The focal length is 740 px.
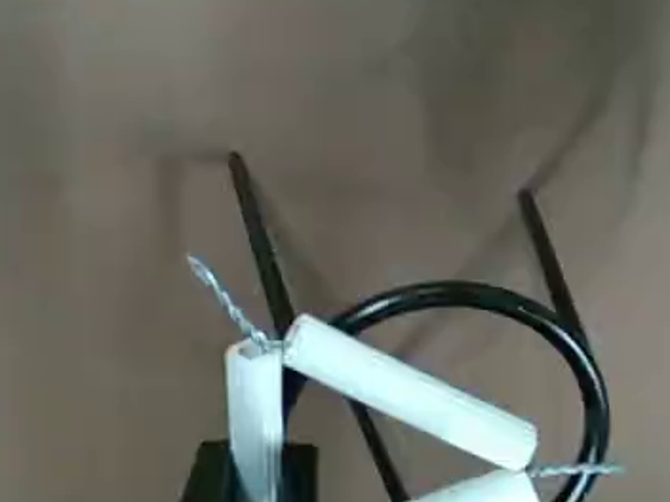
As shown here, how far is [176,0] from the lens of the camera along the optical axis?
250 mm

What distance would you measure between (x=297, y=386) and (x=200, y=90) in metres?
0.133

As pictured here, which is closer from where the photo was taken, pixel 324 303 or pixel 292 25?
pixel 292 25

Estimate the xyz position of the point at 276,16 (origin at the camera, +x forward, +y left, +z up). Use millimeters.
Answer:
(255, 20, 82)

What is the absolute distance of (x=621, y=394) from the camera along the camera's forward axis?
325mm

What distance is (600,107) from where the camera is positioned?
278 millimetres

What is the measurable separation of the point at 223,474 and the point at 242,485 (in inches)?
0.64

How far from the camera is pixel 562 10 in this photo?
0.264 m

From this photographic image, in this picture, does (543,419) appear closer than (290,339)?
No

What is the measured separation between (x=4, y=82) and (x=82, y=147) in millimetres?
34

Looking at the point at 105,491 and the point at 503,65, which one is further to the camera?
the point at 105,491

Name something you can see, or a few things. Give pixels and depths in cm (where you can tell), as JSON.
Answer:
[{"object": "clay triangle", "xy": [410, 392], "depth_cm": 15.7}, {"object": "tripod", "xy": [591, 396]}]

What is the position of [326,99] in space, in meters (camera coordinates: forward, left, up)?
(0.267, 0.003, 0.055)

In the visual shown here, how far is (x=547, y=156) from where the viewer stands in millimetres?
283

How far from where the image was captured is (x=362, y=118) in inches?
10.67

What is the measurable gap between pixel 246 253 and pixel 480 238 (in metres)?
0.091

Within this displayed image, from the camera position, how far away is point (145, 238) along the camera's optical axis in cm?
27.9

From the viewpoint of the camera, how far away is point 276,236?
28.4 cm
